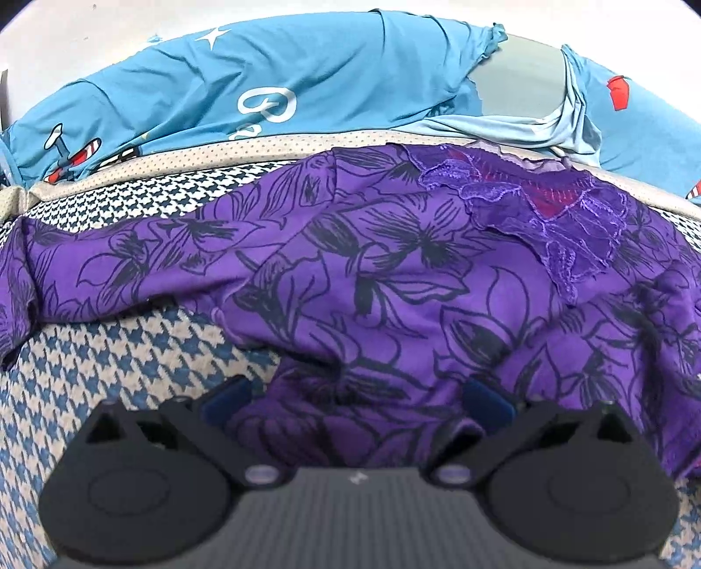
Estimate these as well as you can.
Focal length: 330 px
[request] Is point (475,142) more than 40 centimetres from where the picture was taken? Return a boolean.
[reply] False
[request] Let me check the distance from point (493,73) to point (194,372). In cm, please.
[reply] About 42.5 centimetres
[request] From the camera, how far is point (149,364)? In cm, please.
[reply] About 18.0 centimetres
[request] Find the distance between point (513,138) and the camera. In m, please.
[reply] About 0.314 metres
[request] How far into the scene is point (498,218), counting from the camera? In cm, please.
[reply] About 23.5 centimetres
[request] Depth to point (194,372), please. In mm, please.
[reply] About 179 millimetres
